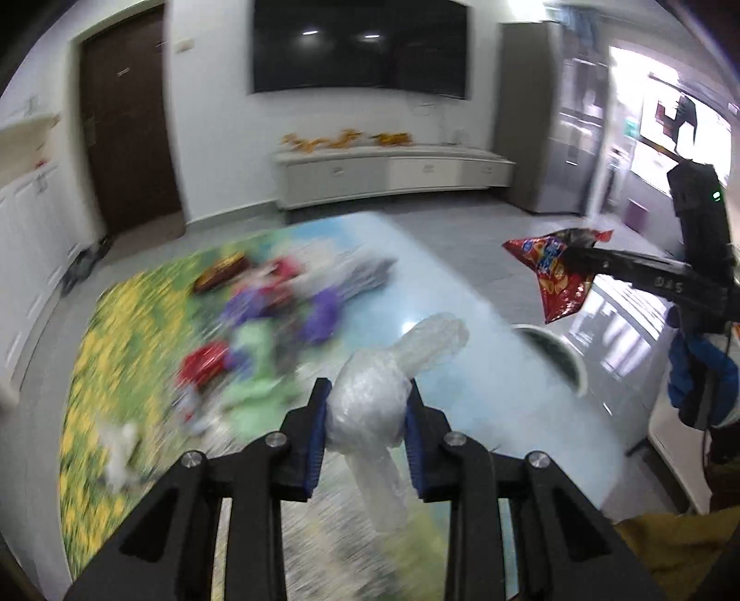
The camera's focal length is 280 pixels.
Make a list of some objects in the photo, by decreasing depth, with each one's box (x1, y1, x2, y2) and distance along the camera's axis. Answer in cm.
- white TV cabinet: [273, 145, 514, 209], 144.9 cm
- red plastic wrapper: [233, 257, 302, 297], 33.5 cm
- purple plastic wrapper: [301, 288, 341, 344], 28.9 cm
- purple plastic wrapper: [222, 289, 266, 327], 27.9 cm
- red plastic wrapper: [502, 228, 613, 323], 18.2 cm

